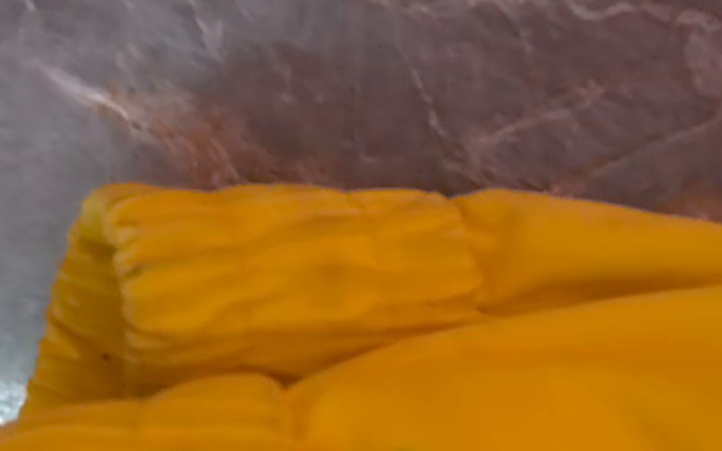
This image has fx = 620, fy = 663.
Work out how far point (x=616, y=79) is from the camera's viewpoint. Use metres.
0.107 m

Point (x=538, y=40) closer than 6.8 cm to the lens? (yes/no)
no

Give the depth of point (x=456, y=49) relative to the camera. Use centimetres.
10.3 cm

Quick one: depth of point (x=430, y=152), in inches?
4.1 in

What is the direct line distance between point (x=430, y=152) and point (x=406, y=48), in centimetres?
1.6 cm

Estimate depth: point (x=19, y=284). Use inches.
3.8 in

